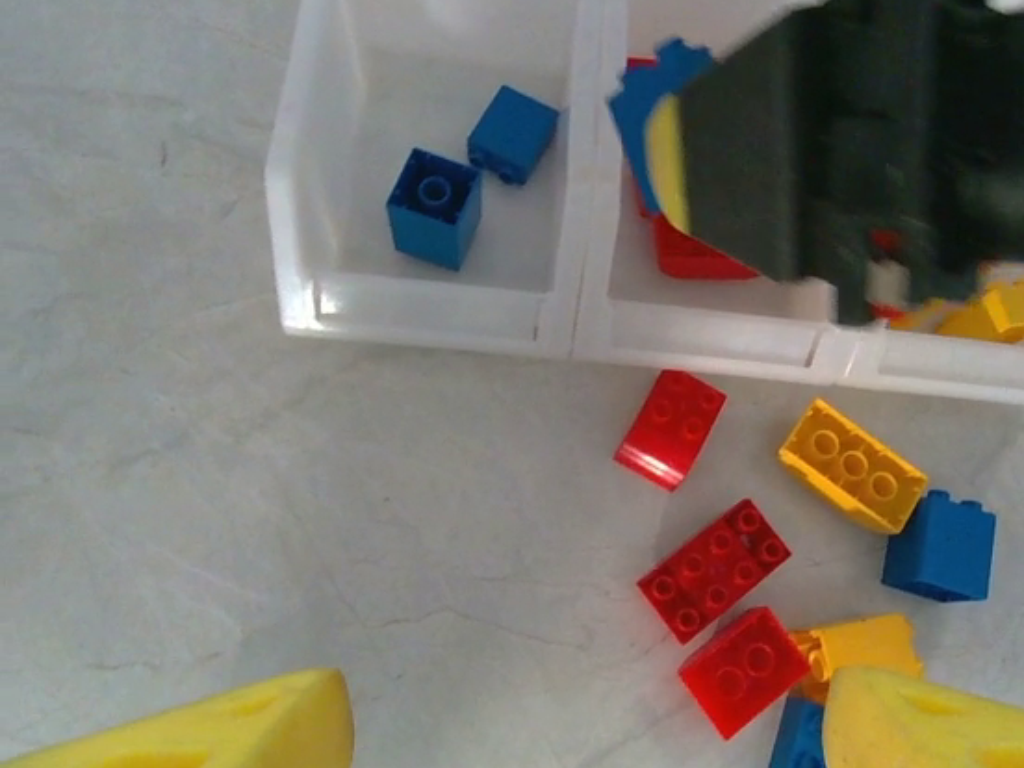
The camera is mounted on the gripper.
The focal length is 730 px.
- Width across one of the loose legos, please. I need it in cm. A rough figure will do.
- 3 centimetres
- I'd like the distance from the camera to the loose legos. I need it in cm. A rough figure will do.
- 31 centimetres
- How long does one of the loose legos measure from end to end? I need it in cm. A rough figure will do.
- 6 centimetres
